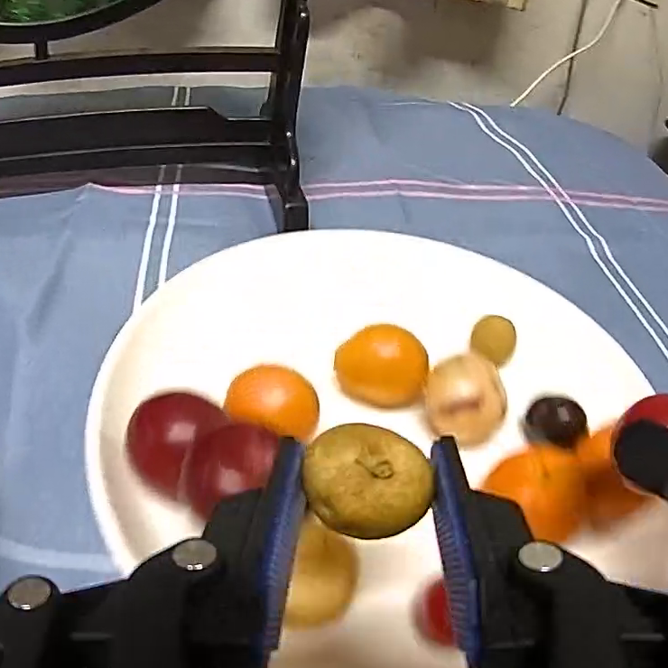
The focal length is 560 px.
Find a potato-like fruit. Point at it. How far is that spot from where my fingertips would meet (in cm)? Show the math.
Where the fingertips would meet: at (363, 454), depth ≈ 13.1 cm
Potato-like fruit: at (366, 479), depth ≈ 10.9 cm
Forward = object depth − fingertip depth = 10.9 − 13.1 = -2.2 cm
Right of the fingertips ≈ 0.1 cm
Down from the fingertips ≈ 0.0 cm
Distance = √(forward² + right² + down²) = √((-2.2)² + 0.1² + 0.0²) = 2.2 cm
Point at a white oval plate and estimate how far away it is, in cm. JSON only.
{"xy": [286, 296], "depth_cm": 28.5}
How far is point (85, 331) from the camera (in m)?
0.258
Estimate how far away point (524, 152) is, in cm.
49.0
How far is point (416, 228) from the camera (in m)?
0.373
